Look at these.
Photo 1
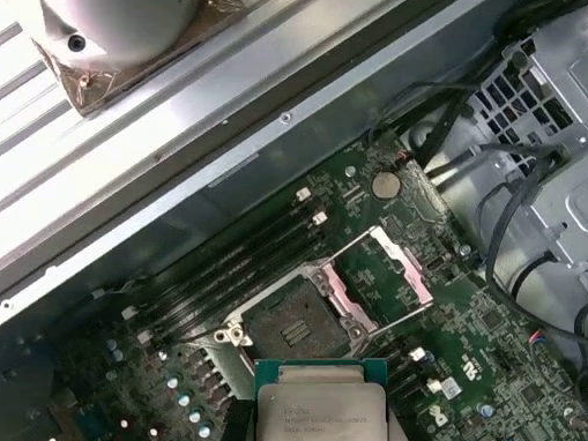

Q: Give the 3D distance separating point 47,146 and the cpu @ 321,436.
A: 0.337 m.
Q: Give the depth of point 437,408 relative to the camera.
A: 0.318 m.
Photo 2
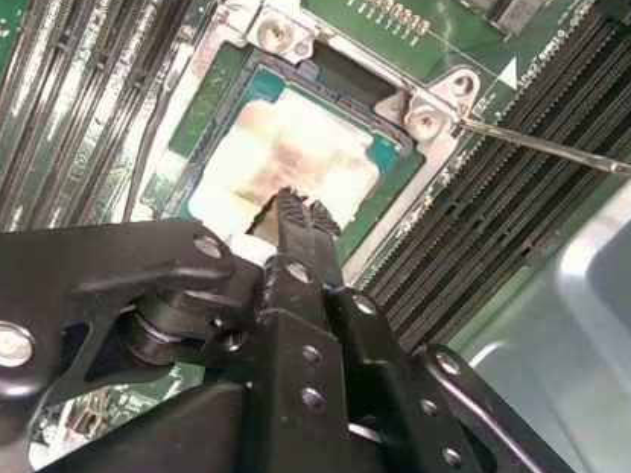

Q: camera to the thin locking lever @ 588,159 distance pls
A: 0.130 m.
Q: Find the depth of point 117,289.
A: 0.090 m.
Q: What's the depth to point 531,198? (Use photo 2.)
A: 0.186 m.
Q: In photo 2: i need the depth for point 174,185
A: 0.168 m.
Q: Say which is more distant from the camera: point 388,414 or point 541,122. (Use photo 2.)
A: Point 541,122.
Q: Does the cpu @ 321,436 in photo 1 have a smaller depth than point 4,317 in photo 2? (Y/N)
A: N.
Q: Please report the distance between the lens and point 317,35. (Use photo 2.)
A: 0.151 m.
